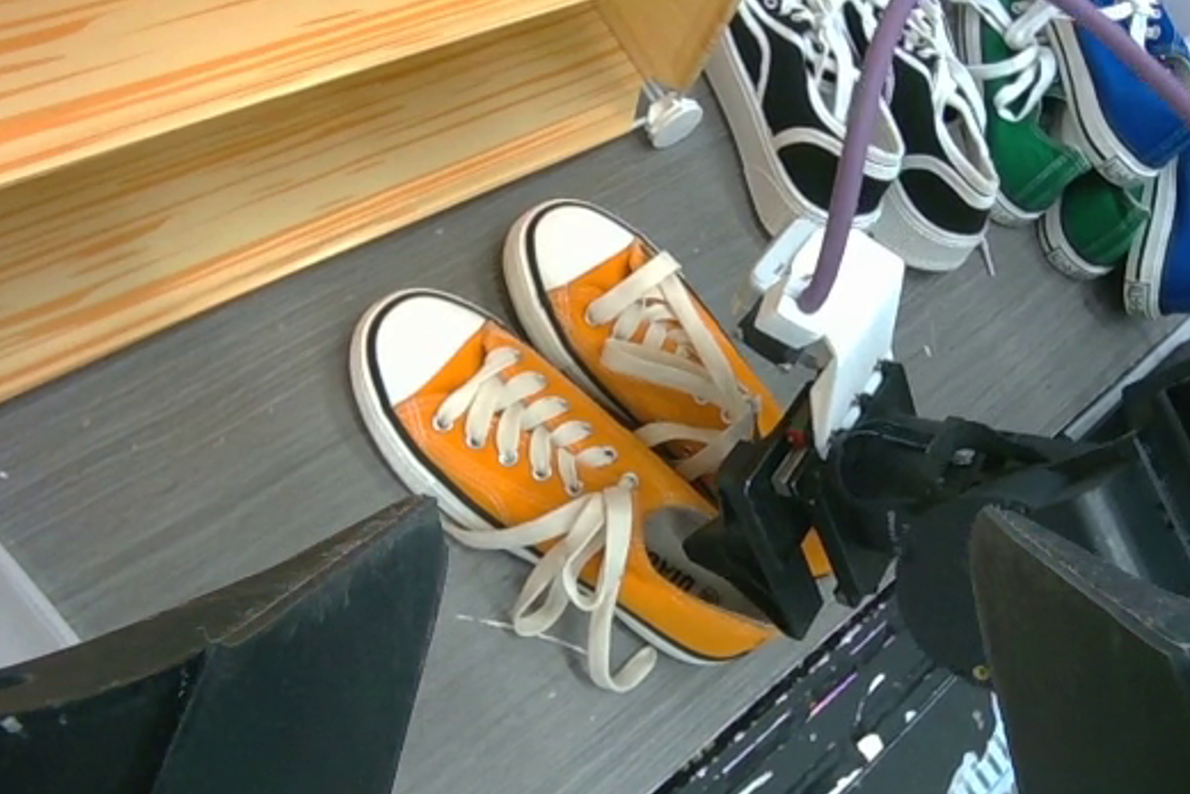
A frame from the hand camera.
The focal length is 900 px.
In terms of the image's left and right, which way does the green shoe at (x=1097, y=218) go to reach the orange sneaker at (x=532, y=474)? Left.
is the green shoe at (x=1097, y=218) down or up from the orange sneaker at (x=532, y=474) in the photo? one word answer Up.
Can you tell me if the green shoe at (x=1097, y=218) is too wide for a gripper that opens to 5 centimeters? Yes.
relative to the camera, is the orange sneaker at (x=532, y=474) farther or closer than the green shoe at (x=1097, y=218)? Closer.
